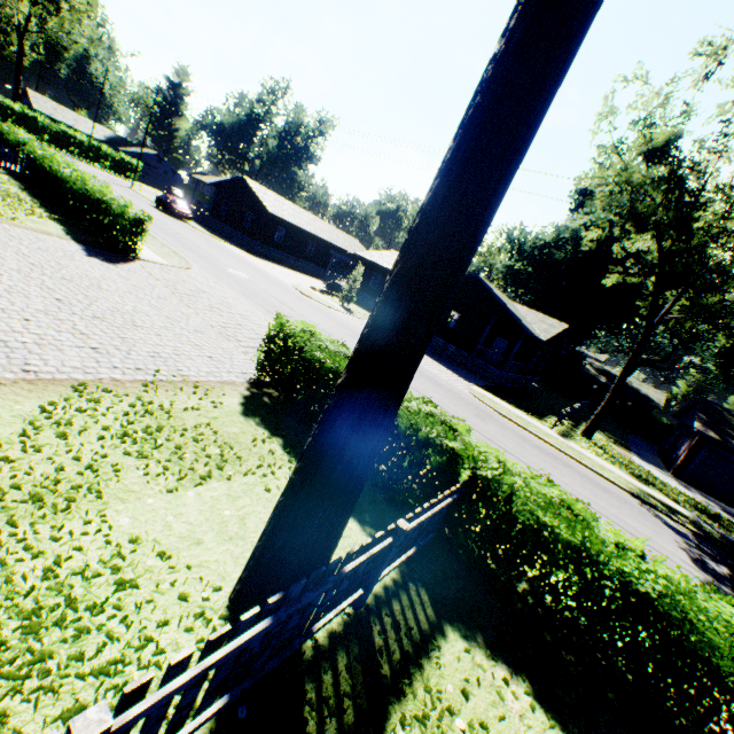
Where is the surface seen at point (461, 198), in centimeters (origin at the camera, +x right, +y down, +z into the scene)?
(69, -122, 267)

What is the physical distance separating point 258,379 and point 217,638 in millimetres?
6856

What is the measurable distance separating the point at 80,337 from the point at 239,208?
39.0 metres

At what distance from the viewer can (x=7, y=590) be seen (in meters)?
3.07

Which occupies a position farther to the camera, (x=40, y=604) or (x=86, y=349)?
(x=86, y=349)

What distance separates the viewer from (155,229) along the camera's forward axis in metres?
24.0

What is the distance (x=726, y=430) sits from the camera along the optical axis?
24188mm

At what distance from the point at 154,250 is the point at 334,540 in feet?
60.8

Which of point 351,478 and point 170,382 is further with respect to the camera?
point 170,382

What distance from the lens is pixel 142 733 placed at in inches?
86.2

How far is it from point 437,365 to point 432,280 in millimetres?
21540

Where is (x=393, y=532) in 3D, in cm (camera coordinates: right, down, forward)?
(31, 188, 417)

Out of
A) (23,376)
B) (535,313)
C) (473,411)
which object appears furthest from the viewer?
(535,313)

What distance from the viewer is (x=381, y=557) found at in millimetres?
4246

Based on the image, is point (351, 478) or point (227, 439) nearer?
point (351, 478)

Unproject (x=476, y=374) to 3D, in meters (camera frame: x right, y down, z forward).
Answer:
(8.32, 0.57, 27.89)

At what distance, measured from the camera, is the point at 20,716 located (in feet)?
8.23

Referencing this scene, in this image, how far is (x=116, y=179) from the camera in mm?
46688

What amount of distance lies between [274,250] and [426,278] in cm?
4232

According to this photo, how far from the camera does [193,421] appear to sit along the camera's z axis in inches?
256

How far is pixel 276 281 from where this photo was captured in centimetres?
2664

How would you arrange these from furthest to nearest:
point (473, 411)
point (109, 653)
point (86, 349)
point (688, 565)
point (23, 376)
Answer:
point (473, 411), point (688, 565), point (86, 349), point (23, 376), point (109, 653)

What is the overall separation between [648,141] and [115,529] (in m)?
25.8
